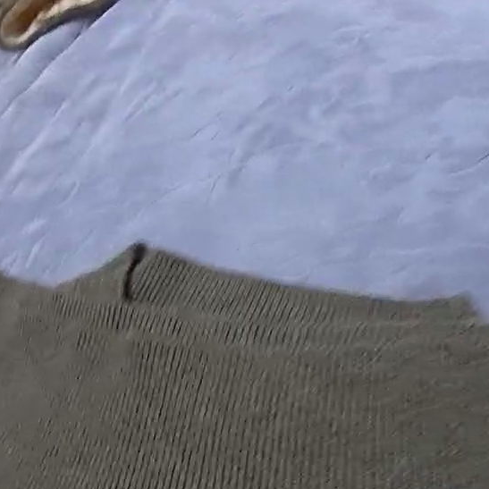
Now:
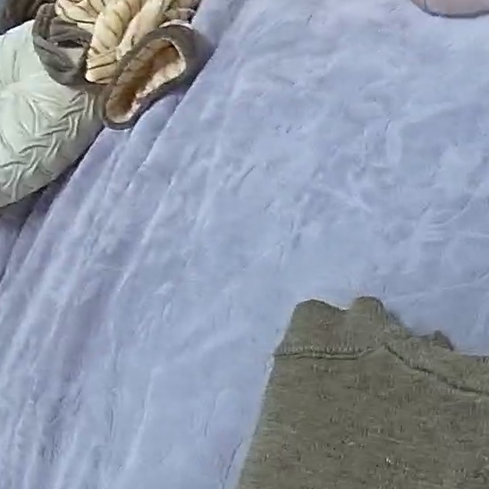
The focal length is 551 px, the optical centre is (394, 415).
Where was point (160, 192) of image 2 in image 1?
[44, 119]
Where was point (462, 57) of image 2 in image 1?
[460, 19]
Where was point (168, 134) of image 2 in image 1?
[64, 62]
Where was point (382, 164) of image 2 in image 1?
[363, 102]
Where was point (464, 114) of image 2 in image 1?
[471, 69]
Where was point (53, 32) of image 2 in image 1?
out of view
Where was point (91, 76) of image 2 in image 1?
out of view
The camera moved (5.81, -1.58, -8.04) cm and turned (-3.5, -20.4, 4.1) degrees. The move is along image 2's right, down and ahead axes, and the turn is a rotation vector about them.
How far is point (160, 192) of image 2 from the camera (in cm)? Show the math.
Match in image 1: (44, 119)
Lens distortion: too large to triangulate
Depth ≈ 41.4 cm
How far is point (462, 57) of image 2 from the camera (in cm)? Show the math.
Match in image 1: (460, 19)
Lens distortion: too large to triangulate
Depth ≈ 28.5 cm
